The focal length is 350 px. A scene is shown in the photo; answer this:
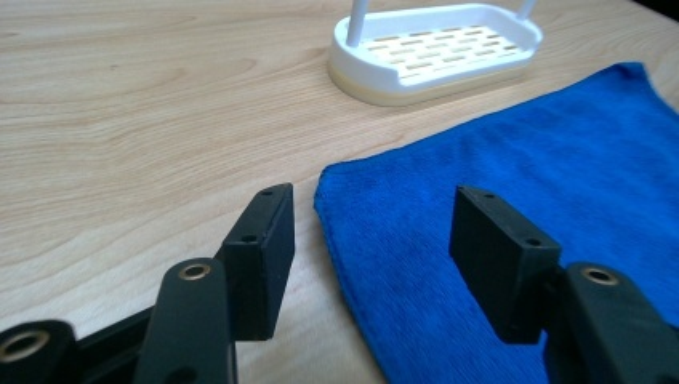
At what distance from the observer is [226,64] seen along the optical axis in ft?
0.69

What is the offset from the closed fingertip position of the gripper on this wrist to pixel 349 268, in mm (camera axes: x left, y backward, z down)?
(6, -20, 23)

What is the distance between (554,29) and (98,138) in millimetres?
390

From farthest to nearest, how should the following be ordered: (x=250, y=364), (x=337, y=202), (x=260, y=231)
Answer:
(x=337, y=202) > (x=250, y=364) > (x=260, y=231)

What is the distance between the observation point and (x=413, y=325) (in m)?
0.12

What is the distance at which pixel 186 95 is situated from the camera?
0.19 meters

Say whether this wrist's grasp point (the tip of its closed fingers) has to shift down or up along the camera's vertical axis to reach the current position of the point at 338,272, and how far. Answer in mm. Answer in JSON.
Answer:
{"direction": "down", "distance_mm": 23}

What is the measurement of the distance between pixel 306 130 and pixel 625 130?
216 millimetres

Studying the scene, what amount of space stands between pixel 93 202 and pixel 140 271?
38 millimetres

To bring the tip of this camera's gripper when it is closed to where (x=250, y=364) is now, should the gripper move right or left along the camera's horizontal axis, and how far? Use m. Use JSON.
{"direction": "left", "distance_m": 0.039}

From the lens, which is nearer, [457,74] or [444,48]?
[457,74]

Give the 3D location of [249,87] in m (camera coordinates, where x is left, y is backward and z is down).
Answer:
(0.052, -0.200, -0.060)

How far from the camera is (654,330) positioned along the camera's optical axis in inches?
2.06

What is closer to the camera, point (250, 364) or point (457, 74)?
point (250, 364)

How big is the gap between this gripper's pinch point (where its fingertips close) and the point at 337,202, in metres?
0.04

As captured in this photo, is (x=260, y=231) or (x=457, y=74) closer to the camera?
(x=260, y=231)

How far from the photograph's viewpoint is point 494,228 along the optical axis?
80 mm

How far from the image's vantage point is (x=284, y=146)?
0.17 metres

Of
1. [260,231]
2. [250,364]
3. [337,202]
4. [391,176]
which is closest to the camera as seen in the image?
[260,231]

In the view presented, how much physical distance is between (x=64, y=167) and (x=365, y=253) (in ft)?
0.43

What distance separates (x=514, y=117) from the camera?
219 mm

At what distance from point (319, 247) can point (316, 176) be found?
3.8cm

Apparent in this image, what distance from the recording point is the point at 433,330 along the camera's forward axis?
0.408 feet

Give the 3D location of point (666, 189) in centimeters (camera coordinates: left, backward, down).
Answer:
(-19.0, -19.9, -0.1)

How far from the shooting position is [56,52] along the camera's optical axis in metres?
0.19

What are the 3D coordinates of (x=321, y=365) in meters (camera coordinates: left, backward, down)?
(0.006, -0.115, 0.058)

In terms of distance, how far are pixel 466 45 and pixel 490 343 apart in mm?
208
